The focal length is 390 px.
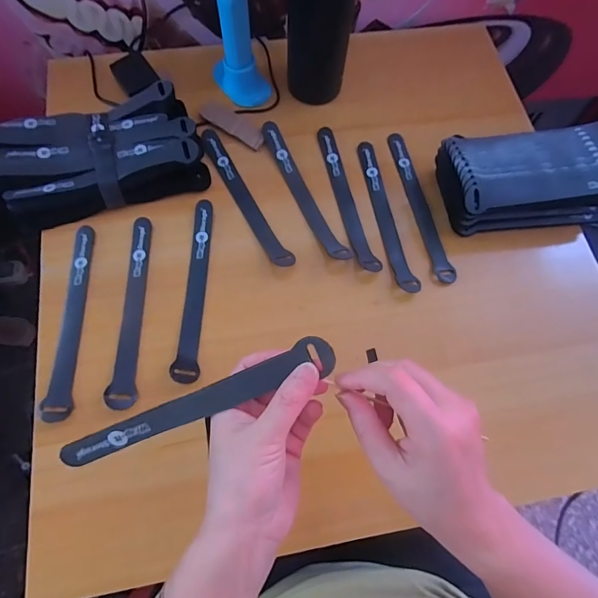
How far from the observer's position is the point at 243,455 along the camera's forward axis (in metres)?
0.232

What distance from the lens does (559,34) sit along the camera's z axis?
68.8 cm

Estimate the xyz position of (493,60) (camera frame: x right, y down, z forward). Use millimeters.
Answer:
(295, -361, 594)

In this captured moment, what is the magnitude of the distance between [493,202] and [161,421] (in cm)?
37.0

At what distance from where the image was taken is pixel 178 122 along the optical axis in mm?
442

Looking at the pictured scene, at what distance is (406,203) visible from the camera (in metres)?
0.458

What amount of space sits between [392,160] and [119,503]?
46.8 cm

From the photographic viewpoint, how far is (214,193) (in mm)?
450

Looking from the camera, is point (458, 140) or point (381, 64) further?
point (381, 64)

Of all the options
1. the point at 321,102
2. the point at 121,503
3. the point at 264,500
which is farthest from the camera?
the point at 321,102

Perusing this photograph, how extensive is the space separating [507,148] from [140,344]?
1.435 ft

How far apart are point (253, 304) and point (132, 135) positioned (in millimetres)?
235

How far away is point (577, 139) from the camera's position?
1.455 ft

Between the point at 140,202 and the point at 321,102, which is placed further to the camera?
the point at 321,102

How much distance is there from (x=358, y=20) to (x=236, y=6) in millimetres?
242

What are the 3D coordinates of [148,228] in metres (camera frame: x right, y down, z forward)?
(-0.165, -0.077, 0.428)

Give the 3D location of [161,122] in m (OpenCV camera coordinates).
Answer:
(-0.156, -0.201, 0.445)

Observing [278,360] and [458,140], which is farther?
[458,140]

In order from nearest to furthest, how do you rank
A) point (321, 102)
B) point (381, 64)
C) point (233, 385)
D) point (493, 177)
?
point (233, 385)
point (493, 177)
point (321, 102)
point (381, 64)

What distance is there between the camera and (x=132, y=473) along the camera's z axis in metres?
0.354

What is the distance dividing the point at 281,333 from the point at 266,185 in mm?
182

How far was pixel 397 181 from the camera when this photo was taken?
0.472m

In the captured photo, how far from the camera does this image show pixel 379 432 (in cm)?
24.2
